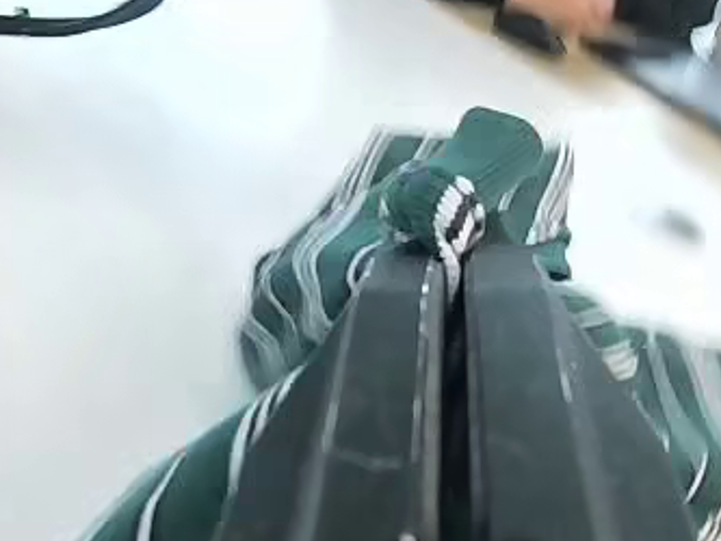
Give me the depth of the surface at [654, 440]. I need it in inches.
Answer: The camera is 2.4 inches from the surface at [654, 440].
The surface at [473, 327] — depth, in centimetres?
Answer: 6.9 centimetres, roughly.
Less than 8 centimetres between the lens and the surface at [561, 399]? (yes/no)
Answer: Yes.
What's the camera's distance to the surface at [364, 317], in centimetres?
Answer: The surface at [364, 317] sits about 7.2 centimetres away.
